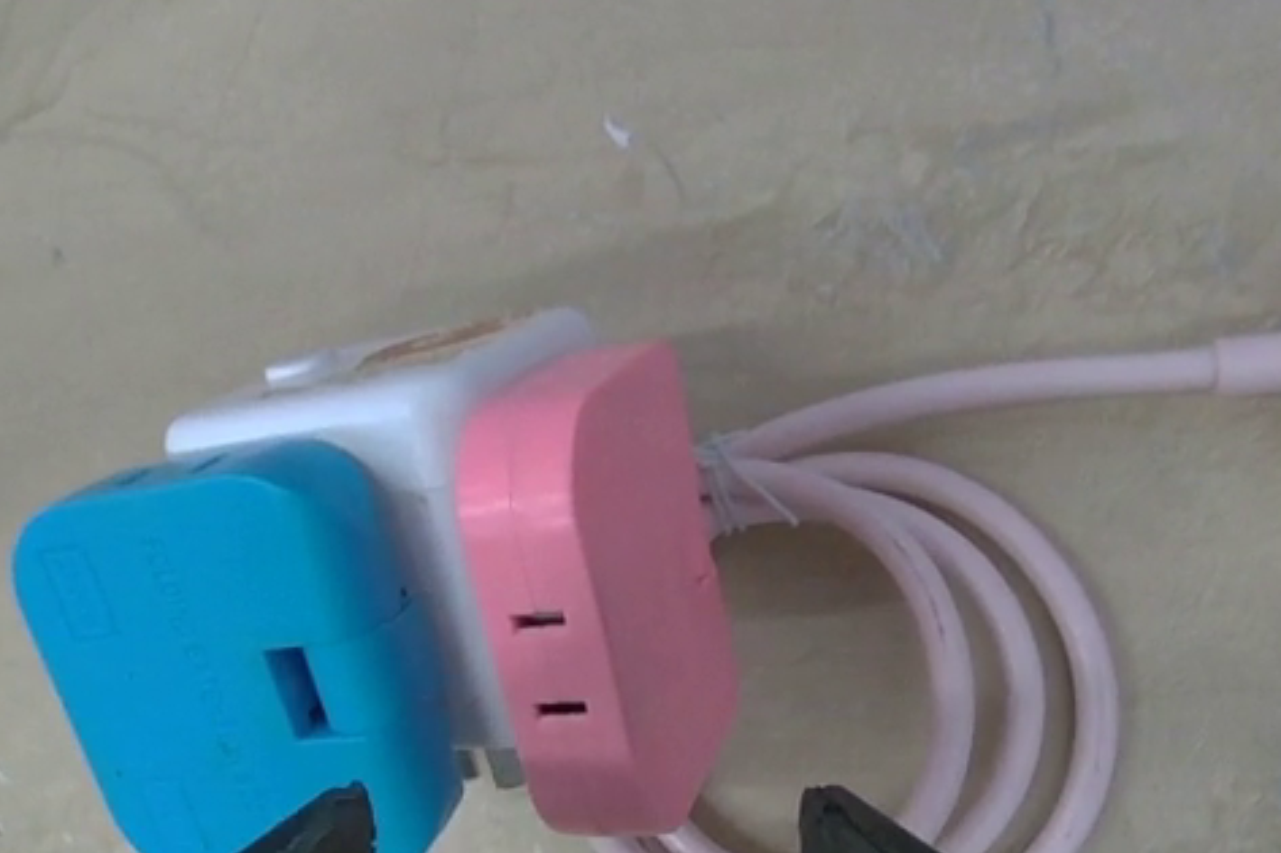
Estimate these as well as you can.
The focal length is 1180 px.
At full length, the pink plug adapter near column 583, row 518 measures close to 0.065 m.
